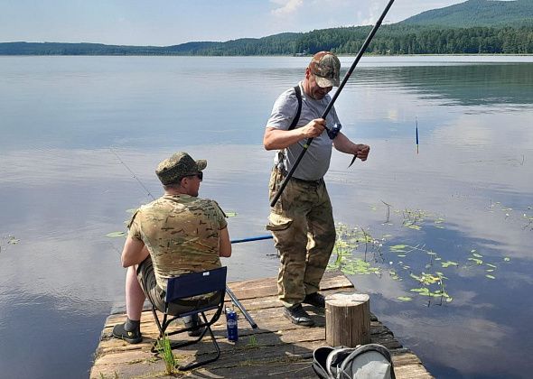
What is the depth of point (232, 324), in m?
4.68
